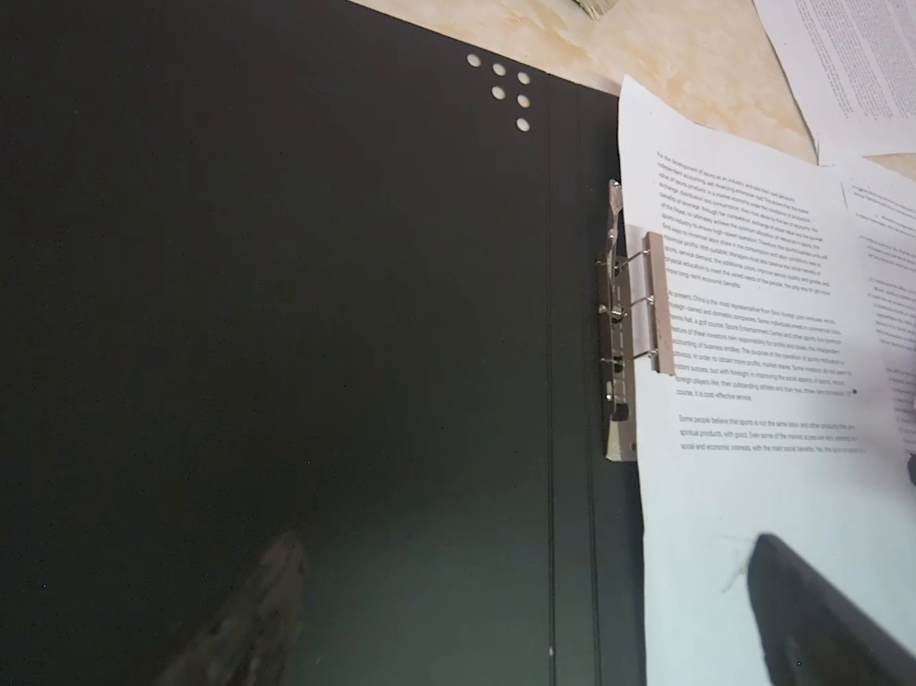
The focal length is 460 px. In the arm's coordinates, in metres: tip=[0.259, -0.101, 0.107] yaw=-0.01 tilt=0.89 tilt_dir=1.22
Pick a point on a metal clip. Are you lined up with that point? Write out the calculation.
Metal clip: at (636, 306)
Where the gripper would land, going straight down: (422, 523)
Offset right in the image ≈ 0.097 m
Offset up in the image ≈ 0.090 m
Image right, in the arm's axes = (cos(yaw), sin(yaw)) = (cos(-0.01), sin(-0.01)) = (1.000, -0.010)
Image up, in the arm's axes = (-sin(yaw), cos(yaw)) = (0.010, 1.000)
Move = offset right × image right + offset up × image up = 0.097 × (1.000, -0.010) + 0.090 × (0.010, 1.000) = (0.098, 0.089) m
New position = tip + move = (0.259, -0.101) + (0.098, 0.089) = (0.357, -0.012) m
Length of the move = √(0.098² + 0.089²) = 0.132 m
Lined up (within 0.02 m)? 0.132 ≥ 0.02, so no
